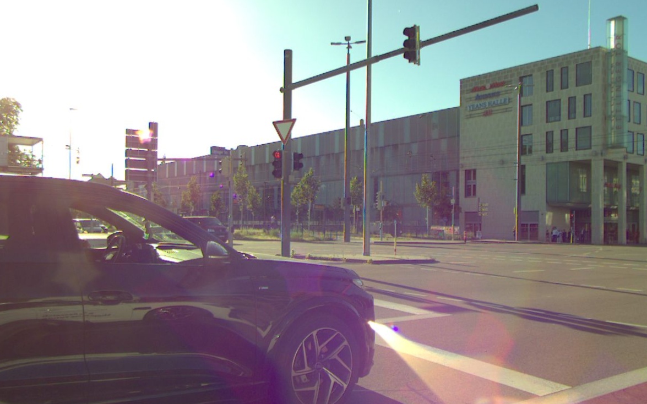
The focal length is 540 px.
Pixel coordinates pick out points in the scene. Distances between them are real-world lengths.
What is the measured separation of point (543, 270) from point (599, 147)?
5469 cm

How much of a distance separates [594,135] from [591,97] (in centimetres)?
408

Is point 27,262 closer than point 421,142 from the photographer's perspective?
Yes

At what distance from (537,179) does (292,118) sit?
2314 inches

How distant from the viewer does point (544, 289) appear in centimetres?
1142

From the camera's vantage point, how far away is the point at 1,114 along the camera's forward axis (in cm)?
6159

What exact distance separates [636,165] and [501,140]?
1568cm

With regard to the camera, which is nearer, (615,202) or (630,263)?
(630,263)

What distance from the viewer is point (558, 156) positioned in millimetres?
66994

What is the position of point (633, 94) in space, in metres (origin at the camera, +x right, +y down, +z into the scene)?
(36.61, -12.23, 69.99)

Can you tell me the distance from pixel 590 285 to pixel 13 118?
219 feet

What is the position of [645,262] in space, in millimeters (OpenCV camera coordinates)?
(10980, 2017, 20142)

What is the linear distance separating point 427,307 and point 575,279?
6.47 metres

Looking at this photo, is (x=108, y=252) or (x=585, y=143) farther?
(x=585, y=143)

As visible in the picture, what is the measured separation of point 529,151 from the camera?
6956 cm

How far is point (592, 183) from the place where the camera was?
211ft

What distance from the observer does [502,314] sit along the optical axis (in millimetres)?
8397

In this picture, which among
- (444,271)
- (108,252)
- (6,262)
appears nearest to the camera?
(6,262)

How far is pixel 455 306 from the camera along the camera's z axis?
893cm

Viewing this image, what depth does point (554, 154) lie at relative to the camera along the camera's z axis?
67407 millimetres

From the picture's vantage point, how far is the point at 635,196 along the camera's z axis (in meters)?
70.7

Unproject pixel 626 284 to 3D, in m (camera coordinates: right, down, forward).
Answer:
(6.59, 1.76, 12.76)

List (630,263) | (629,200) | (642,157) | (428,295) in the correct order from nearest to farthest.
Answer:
(428,295)
(630,263)
(642,157)
(629,200)
